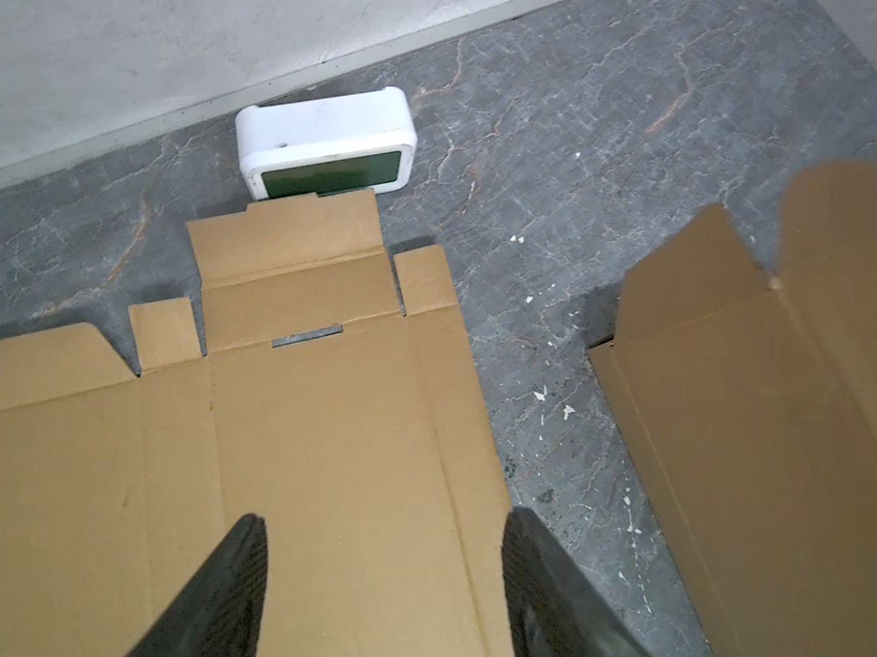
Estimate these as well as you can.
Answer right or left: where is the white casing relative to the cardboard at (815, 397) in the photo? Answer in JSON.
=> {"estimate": "left"}
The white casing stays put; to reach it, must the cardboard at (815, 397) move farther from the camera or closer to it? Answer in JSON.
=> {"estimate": "farther"}
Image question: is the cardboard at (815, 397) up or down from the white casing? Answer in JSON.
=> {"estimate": "down"}
